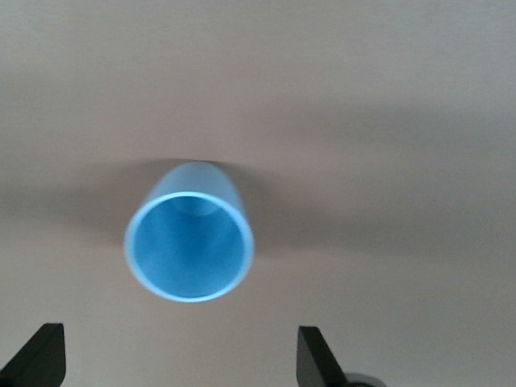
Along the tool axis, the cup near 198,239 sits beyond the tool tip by 163 millimetres.
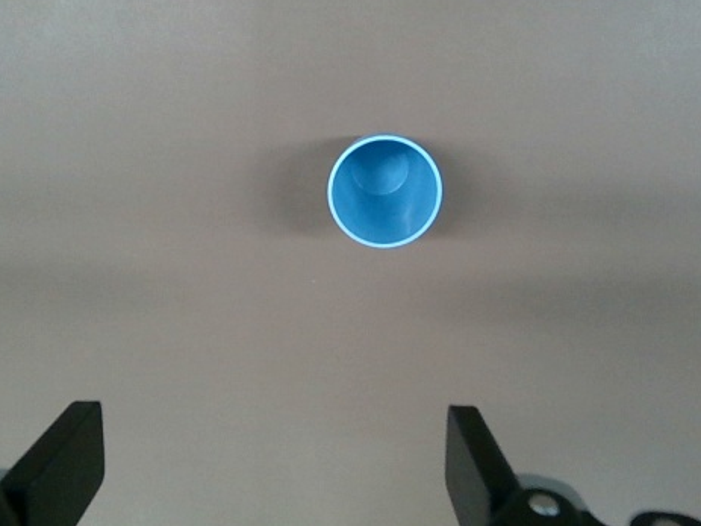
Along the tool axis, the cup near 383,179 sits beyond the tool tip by 344 millimetres.
